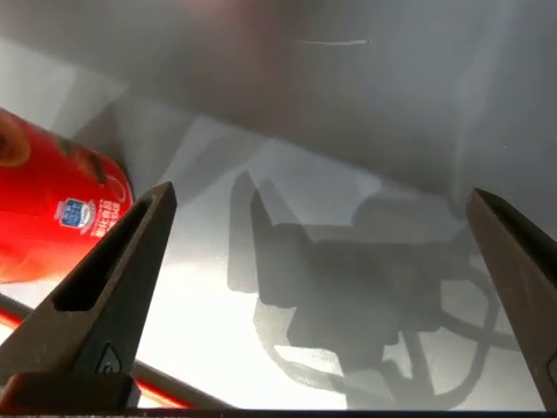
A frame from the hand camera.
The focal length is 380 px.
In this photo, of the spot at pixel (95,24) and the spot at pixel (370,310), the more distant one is the spot at pixel (95,24).
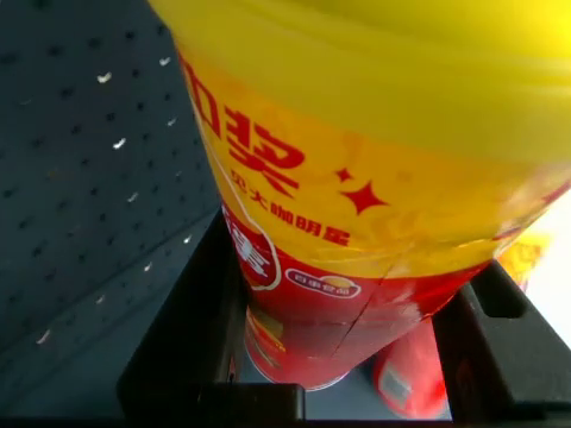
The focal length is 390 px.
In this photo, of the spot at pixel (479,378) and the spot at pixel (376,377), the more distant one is the spot at pixel (376,377).
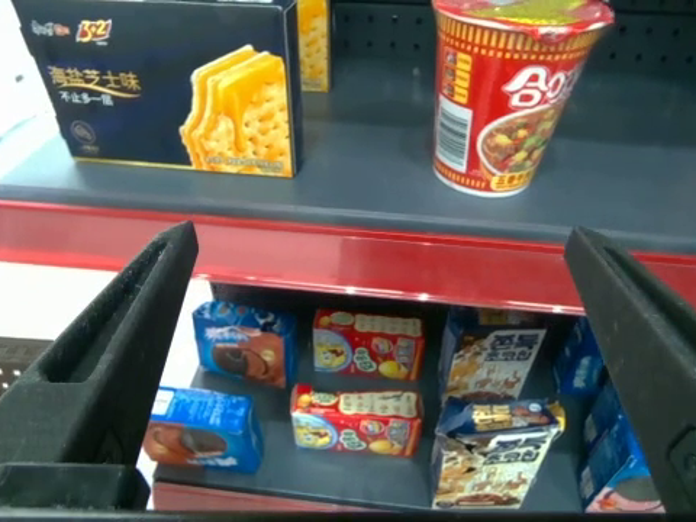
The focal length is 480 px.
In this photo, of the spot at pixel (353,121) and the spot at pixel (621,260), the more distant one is the spot at pixel (353,121).
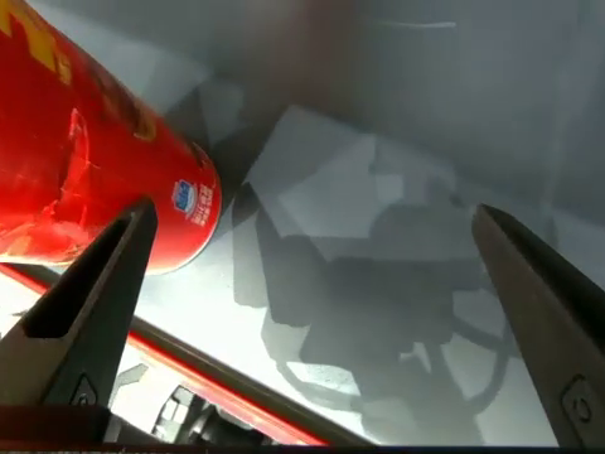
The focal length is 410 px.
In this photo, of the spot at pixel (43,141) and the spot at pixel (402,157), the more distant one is the spot at pixel (402,157).
